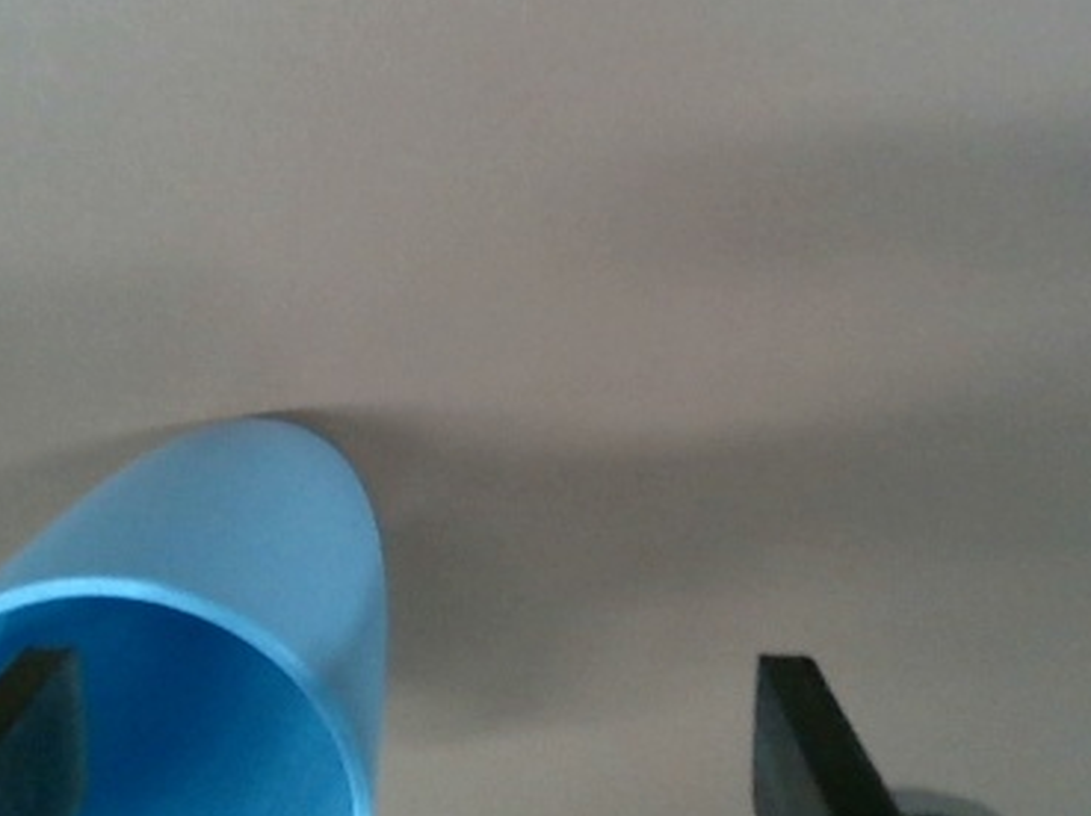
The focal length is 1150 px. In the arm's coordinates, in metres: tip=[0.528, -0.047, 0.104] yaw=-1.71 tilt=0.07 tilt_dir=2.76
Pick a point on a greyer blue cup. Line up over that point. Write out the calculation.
Greyer blue cup: pixel (211, 583)
Where the gripper would land: (461, 434)
Offset right in the image: about -0.034 m
Offset up in the image: about 0.010 m (measured parallel to the ground, though from here the point appears below the landing spot)
Image right, in the arm's axes = (cos(yaw), sin(yaw)) = (cos(-1.71), sin(-1.71)) = (-0.139, -0.990)
Image up, in the arm's axes = (-sin(yaw), cos(yaw)) = (0.990, -0.139)
Move = offset right * image right + offset up * image up = -0.034 * (-0.139, -0.990) + 0.010 * (0.990, -0.139) = (0.015, 0.032) m
New position = tip + move = (0.528, -0.047) + (0.015, 0.032) = (0.543, -0.015) m
Length of the move = sqrt(0.015^2 + 0.032^2) = 0.035 m
Lined up to begin with (within 0.02 m)? 0.035 >= 0.02, so no
